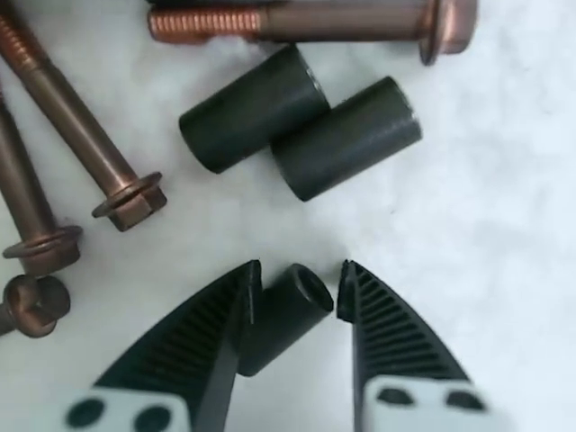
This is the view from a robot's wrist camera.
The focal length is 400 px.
camera range to point [549, 266]	4.8 inches.
range to the sleeve at [285, 310]	4.5 inches.
point [169, 209] depth from viewpoint	4.8 inches.
point [66, 368] range from camera	5.7 inches.
point [186, 154] camera distance	4.6 inches.
true distance the sleeve at [285, 310] to point [169, 209]	1.8 inches.
straight-line distance point [270, 401] to point [238, 94]	4.2 inches.
range to point [78, 22]	4.1 inches.
